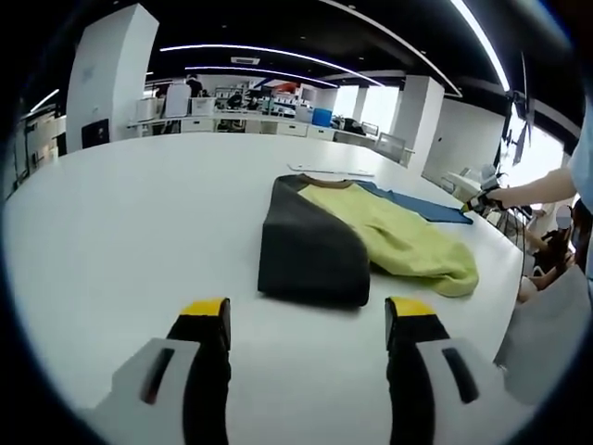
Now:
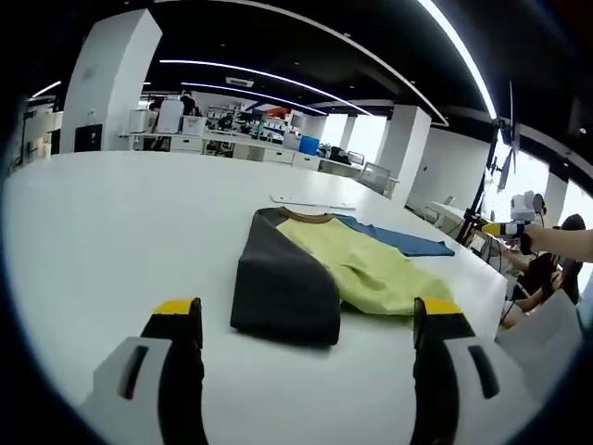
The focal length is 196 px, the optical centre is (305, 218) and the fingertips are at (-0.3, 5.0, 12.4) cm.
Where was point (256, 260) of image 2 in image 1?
[280, 224]
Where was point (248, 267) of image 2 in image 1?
[273, 231]
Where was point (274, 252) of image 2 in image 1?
[298, 216]
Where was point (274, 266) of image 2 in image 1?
[299, 229]
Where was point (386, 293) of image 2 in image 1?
[413, 254]
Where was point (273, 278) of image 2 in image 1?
[300, 240]
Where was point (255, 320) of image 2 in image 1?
[283, 283]
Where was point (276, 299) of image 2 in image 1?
[304, 261]
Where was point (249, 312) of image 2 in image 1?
[276, 276]
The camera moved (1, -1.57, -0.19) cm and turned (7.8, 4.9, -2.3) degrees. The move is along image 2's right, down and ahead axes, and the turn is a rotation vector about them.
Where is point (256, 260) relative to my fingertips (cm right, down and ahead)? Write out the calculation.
Same point in image 1: (280, 224)
Lens distortion: too large to triangulate
Depth by eye ≈ 22.9 cm
Right of the camera ≈ -6.0 cm
Down from the camera ≈ 5.1 cm
Offset = (right, down, depth) − fingertips = (-6.0, 5.1, 22.9) − (-0.3, 5.0, 12.4) = (-5.7, 0.1, 10.5) cm
Would closing now pinch that exact spot? no
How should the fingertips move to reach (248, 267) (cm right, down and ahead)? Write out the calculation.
Same point in image 1: (273, 231)
Lens distortion: too large to triangulate
Depth by eye ≈ 21.5 cm
Right of the camera ≈ -6.6 cm
Down from the camera ≈ 5.7 cm
Offset = (right, down, depth) − fingertips = (-6.6, 5.7, 21.5) − (-0.3, 5.0, 12.4) = (-6.3, 0.7, 9.1) cm
Would closing now pinch that exact spot? no
